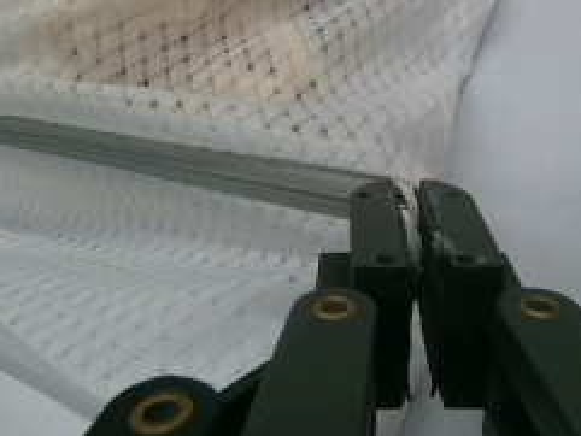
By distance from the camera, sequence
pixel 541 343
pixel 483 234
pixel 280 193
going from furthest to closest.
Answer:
pixel 280 193 > pixel 483 234 > pixel 541 343

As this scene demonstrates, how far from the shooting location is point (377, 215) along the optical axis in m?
0.09

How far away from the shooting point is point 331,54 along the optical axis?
0.18 m

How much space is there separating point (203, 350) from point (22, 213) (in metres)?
0.10

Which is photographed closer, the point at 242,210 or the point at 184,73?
the point at 242,210

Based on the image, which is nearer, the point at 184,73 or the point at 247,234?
the point at 247,234

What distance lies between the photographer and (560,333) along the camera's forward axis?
0.204ft

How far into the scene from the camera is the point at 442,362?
7.7cm

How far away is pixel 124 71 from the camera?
19.8cm

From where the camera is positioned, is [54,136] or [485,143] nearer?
[485,143]

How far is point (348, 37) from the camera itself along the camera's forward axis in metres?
0.18

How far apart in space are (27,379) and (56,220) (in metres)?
0.05

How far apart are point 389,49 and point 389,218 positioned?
10.5 cm

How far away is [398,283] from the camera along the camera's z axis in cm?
7.7

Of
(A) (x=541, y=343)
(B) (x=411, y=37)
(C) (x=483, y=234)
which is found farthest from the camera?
(B) (x=411, y=37)

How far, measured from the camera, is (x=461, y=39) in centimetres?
17.9

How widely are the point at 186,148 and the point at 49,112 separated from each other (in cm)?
5.9

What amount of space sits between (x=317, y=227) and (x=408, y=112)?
0.04 m

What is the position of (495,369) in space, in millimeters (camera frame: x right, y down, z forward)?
(29, 22, 72)

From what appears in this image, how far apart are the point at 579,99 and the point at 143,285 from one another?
151 millimetres

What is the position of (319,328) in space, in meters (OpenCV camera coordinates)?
(0.004, 0.014, 0.068)

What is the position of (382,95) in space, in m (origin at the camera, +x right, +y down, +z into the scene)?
(0.029, -0.038, 0.161)

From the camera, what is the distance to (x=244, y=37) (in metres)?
0.20
